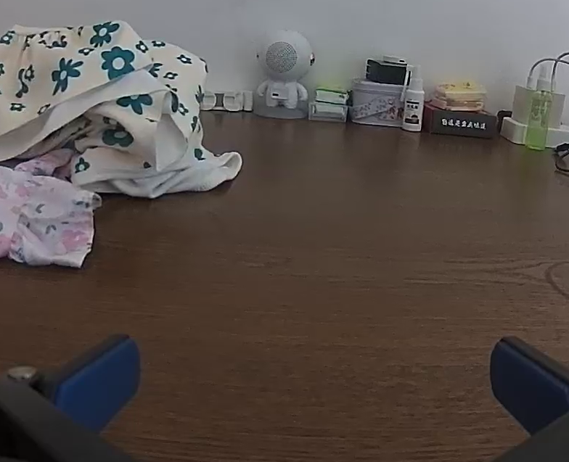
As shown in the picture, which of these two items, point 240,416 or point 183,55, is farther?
point 183,55

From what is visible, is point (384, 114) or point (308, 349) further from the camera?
point (384, 114)

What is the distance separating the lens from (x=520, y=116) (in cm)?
75.5

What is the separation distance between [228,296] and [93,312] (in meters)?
0.071

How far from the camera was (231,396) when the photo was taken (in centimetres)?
21.0

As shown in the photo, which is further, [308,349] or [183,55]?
[183,55]

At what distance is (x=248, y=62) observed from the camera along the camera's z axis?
83.2 centimetres

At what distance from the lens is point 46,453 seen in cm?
6.7

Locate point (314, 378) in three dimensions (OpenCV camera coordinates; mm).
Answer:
(12, 63, 224)

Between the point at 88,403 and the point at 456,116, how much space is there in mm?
744

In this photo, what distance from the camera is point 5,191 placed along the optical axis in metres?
0.315

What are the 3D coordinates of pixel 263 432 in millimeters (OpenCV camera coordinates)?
(-8, 75, 191)

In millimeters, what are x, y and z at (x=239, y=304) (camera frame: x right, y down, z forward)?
(-24, 38, 279)

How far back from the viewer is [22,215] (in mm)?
306

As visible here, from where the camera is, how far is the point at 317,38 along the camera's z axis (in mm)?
816

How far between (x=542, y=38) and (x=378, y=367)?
790 mm

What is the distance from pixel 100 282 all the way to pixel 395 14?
0.690m

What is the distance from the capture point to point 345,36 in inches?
32.04

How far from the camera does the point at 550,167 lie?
2.066 ft

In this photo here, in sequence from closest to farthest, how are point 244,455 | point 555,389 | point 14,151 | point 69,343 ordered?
point 555,389 → point 244,455 → point 69,343 → point 14,151

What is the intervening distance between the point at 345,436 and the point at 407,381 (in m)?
0.046

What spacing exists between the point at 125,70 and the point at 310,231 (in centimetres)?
19.2

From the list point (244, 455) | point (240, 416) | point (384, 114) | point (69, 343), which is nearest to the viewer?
point (244, 455)
